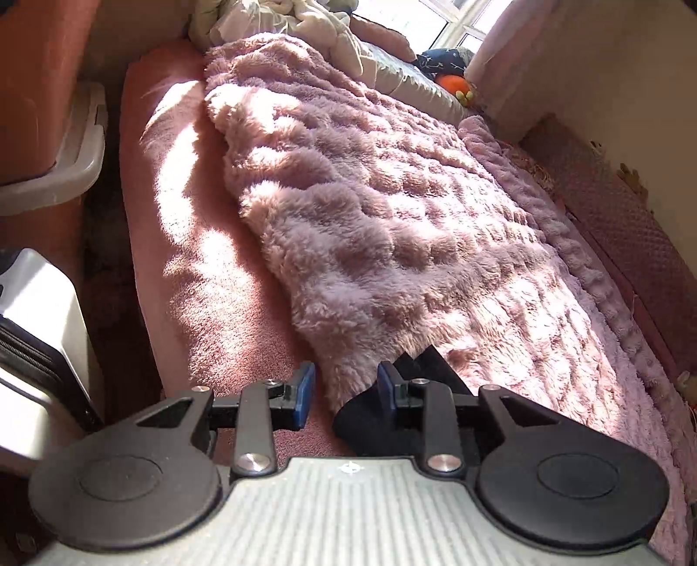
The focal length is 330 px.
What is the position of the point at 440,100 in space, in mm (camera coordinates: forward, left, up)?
(1155, -380, 791)

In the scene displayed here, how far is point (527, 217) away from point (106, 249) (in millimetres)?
1124

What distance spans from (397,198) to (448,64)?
1.399m

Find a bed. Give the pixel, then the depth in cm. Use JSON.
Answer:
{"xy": [183, 270], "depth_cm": 26.4}

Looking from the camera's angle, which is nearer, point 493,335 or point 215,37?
point 493,335

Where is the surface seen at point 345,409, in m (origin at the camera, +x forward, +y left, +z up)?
(0.211, 0.002, -0.080)

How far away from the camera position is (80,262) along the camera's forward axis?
0.520 meters

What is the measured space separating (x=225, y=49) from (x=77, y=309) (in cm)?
56.4

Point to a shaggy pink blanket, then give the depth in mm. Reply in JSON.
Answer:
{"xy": [392, 209], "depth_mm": 392}

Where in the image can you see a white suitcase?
(39,330)

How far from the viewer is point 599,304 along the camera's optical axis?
74.9cm

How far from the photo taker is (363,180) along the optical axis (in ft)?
1.325

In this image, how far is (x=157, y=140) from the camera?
1.195 feet

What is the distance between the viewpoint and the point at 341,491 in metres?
0.050

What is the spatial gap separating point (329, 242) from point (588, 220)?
2.021 metres

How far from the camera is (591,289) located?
76.9 cm

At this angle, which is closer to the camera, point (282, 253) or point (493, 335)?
point (282, 253)

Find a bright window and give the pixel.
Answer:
(440, 21)

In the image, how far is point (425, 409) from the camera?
86mm

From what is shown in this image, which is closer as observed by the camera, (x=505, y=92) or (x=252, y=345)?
(x=252, y=345)

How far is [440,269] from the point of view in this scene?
1.196ft
